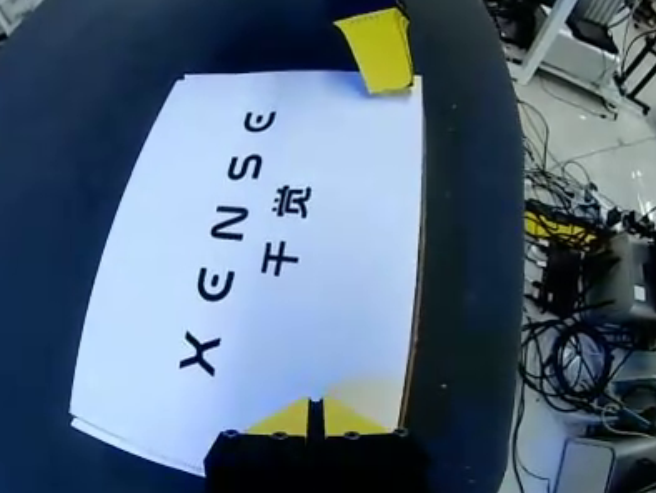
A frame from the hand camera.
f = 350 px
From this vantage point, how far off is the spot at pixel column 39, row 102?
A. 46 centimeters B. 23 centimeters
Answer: B
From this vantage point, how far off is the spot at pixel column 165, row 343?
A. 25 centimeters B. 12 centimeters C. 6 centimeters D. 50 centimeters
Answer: B
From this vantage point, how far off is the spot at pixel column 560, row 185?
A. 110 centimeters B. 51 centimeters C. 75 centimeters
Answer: A
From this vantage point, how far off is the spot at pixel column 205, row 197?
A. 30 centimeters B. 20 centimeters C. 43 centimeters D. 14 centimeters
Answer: D
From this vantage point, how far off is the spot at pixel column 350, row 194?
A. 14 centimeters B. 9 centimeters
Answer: A
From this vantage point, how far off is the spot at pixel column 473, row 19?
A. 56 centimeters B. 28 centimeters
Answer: B
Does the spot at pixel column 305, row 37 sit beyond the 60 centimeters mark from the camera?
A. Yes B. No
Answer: B
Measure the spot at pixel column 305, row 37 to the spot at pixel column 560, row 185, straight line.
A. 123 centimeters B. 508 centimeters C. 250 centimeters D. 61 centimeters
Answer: A
